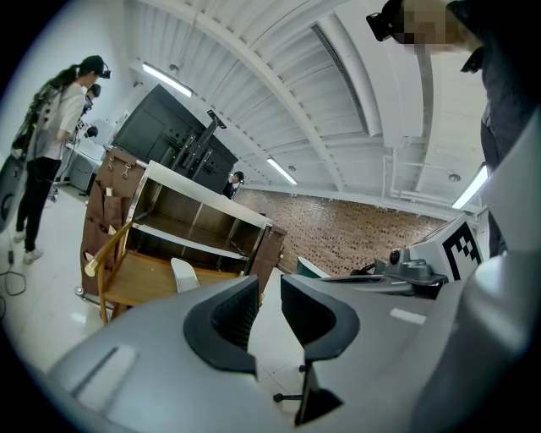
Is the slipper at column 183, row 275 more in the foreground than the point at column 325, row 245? yes
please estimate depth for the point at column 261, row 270 95.9 cm
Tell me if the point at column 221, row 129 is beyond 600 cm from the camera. no
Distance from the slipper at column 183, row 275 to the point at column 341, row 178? 381.0 cm
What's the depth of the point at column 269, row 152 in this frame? 355.2 cm
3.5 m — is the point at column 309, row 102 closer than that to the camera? yes
